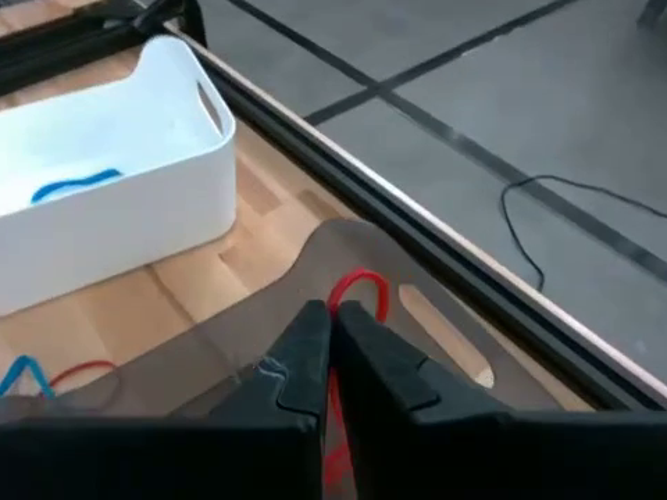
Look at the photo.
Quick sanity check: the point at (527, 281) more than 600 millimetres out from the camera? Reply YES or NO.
YES
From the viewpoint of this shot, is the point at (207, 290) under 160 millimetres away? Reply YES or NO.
NO
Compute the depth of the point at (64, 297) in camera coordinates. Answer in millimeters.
271 millimetres.
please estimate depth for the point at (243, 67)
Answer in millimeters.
Roughly 2029 millimetres.
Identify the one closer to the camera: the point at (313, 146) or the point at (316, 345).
The nearer one is the point at (316, 345).
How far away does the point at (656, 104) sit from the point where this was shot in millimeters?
The camera is 1945 millimetres from the point at (656, 104).
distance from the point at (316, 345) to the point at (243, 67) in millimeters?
It's about 2166 millimetres.
